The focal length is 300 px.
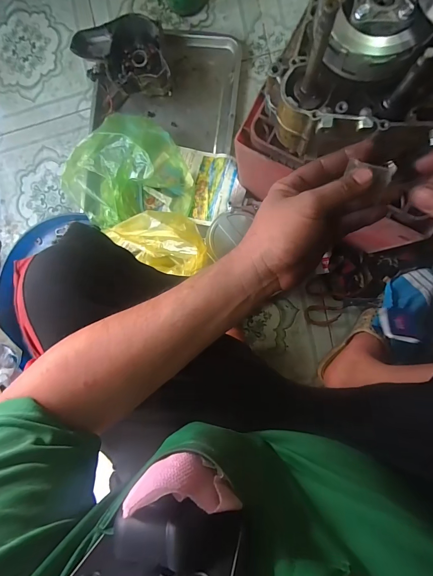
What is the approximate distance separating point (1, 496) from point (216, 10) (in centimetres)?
96.3

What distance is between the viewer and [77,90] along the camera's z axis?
765 mm

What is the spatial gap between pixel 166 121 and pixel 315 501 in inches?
30.65

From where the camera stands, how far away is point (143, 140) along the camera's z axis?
70.8 centimetres

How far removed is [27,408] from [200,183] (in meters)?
0.593

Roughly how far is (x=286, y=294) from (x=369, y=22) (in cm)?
49.1

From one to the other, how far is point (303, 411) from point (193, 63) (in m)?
0.792

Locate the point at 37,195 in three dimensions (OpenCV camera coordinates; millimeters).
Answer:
(-460, -238, 771)

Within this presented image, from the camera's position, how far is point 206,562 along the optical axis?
0.147m

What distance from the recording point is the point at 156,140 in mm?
717

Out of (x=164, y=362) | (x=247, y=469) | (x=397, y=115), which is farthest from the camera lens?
(x=397, y=115)

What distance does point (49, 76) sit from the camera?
768mm

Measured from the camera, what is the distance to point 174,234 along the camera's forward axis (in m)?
0.545

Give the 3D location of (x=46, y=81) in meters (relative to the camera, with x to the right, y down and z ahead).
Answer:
(-0.438, -0.531, 0.771)

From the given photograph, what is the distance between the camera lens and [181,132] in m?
0.722

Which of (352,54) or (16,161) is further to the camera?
(16,161)

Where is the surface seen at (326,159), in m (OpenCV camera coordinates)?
(0.101, -0.118, 0.274)

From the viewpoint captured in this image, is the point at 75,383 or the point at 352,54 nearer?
the point at 75,383

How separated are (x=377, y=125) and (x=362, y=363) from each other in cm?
40.0

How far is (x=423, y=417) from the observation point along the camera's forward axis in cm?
32.9

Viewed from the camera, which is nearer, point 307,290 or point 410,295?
point 410,295

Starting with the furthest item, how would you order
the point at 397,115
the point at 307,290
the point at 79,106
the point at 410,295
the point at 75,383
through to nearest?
the point at 79,106
the point at 307,290
the point at 410,295
the point at 397,115
the point at 75,383

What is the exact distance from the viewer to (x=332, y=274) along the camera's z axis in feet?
2.170
